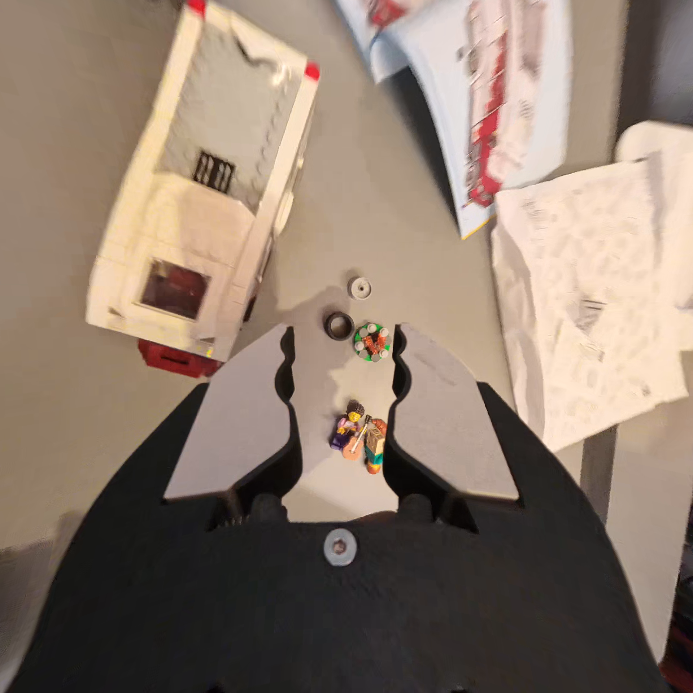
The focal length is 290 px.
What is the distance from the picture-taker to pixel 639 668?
1.61 inches

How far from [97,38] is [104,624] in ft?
0.989

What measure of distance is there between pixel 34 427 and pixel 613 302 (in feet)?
1.649

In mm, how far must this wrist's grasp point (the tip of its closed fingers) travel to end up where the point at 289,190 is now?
117

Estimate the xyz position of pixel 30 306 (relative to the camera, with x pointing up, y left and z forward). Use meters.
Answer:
(0.026, 0.209, 0.193)

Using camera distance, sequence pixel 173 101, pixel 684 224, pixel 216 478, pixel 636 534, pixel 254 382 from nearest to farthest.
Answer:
pixel 216 478, pixel 254 382, pixel 173 101, pixel 684 224, pixel 636 534

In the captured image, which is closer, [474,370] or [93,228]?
[93,228]

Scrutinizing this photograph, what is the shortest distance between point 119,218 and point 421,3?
273 mm

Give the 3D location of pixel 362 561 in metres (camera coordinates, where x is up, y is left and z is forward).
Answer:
(-0.036, -0.003, 0.048)

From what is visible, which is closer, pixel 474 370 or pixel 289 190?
pixel 289 190

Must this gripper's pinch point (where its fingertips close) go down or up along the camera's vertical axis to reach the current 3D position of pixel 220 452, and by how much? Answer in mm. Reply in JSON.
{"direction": "down", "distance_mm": 34}

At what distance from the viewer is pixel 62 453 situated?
0.208m

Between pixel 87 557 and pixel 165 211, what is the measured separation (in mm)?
138

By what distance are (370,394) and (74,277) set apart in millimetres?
232

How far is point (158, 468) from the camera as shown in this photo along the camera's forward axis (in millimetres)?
67

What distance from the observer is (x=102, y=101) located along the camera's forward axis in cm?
18.9

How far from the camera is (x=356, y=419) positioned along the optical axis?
24.3 cm

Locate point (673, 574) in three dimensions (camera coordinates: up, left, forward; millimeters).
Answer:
(-306, -440, 391)

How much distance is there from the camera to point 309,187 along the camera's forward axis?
8.86 inches

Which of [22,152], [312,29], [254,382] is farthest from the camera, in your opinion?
[312,29]

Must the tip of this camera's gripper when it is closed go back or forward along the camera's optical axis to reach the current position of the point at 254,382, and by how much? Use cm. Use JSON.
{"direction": "back", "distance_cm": 5.2}

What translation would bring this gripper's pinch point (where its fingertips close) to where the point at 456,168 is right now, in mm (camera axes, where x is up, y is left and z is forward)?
(128, -85, 78)

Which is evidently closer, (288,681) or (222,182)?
(288,681)

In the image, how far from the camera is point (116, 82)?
0.621ft

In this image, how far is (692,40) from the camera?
290 mm

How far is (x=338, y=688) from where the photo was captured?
0.120 feet

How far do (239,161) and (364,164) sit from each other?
0.403 ft
